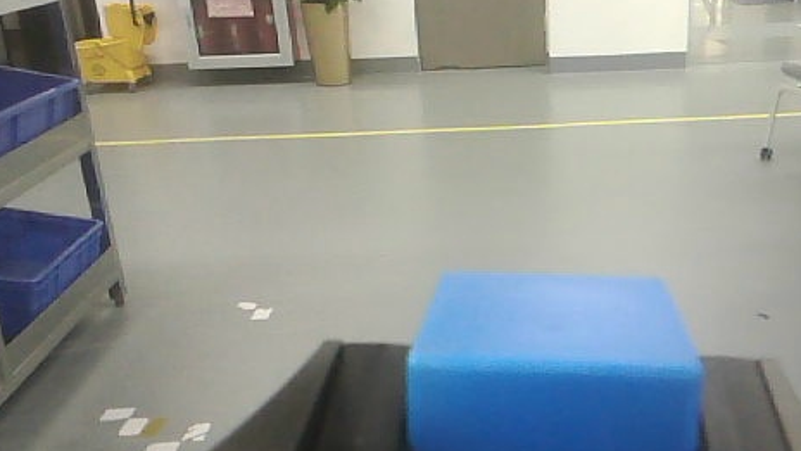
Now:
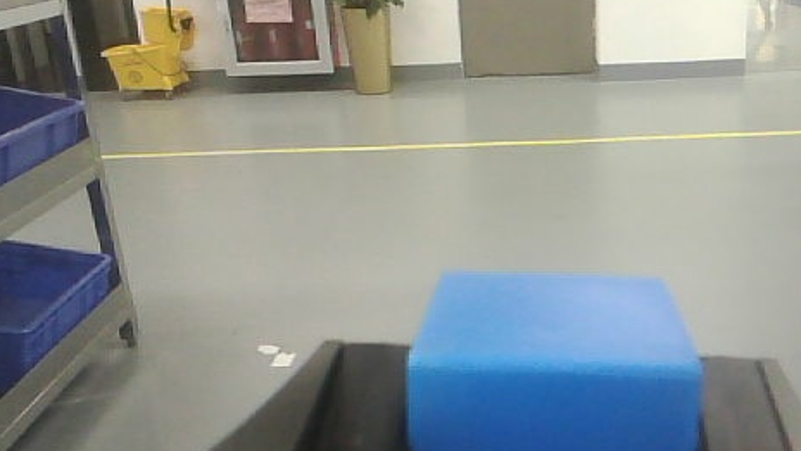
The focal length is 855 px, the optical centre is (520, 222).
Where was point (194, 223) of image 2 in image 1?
[168, 202]
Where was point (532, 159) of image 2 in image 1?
[487, 143]
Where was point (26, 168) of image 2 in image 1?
[28, 138]
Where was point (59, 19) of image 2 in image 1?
[55, 5]
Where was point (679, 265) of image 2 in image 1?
[620, 230]
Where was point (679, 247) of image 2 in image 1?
[620, 216]
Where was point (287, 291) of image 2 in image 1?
[262, 257]
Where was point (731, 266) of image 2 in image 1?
[665, 230]
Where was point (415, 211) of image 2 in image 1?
[378, 189]
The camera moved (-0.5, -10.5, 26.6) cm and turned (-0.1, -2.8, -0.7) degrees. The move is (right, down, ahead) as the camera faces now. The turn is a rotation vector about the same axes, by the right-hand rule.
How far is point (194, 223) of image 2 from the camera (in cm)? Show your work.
Same point in image 1: (168, 202)
Lens distortion: small
Corrected for the turn = (168, 202) rotated by (0.1, 2.8, 0.7) degrees = (216, 197)
Disparity in y = 197 − 223 = -26 px
Pixels from centre = 197 − 222 = -25 px
Depth = (focal length × move down − pixels from centre × move ahead) ÷ disparity = (855 × (-10.5) − (-25) × 26.6) ÷ (-26) = (-8977.5 − (-665)) ÷ (-26) = -8312.5 ÷ (-26) = 319.7 cm
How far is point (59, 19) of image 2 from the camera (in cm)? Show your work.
Same point in image 1: (55, 5)
Lens distortion: small
Corrected for the turn = (55, 5) rotated by (0.1, 2.8, 0.7) degrees = (110, 4)
Disparity in x = 110 − 59 = 51 px
Pixels from centre = 110 − 520 = -410 px
Depth = (focal length × move right − pixels from centre × move ahead) ÷ disparity = (855 × (-0.5) − (-410) × 26.6) ÷ 51 = (-427.5 − (-10906)) ÷ 51 = 10478.5 ÷ 51 = 205.5 cm
